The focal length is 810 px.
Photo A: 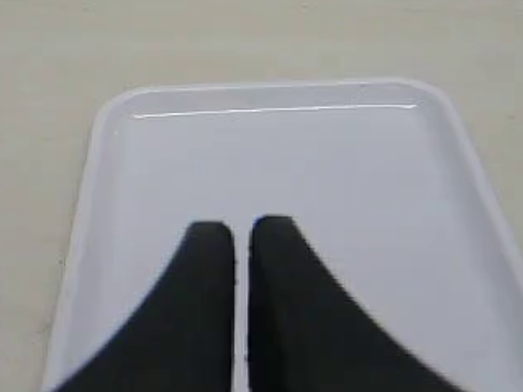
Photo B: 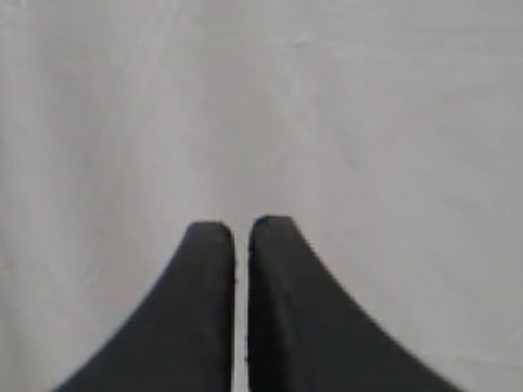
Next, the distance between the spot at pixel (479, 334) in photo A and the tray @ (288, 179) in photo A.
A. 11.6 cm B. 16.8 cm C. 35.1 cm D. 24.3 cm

A. 11.6 cm

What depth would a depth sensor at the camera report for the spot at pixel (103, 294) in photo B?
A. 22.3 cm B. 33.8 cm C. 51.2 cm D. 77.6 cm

D. 77.6 cm

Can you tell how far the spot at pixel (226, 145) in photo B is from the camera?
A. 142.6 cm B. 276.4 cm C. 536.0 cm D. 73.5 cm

D. 73.5 cm

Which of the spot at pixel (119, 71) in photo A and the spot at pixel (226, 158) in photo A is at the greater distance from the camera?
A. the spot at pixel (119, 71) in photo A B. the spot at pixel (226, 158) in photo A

A. the spot at pixel (119, 71) in photo A

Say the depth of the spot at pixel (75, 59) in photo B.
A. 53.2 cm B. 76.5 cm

B. 76.5 cm

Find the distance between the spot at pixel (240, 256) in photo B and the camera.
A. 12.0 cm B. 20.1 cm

A. 12.0 cm

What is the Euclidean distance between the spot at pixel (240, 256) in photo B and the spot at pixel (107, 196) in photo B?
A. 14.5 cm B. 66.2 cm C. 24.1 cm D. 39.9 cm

B. 66.2 cm

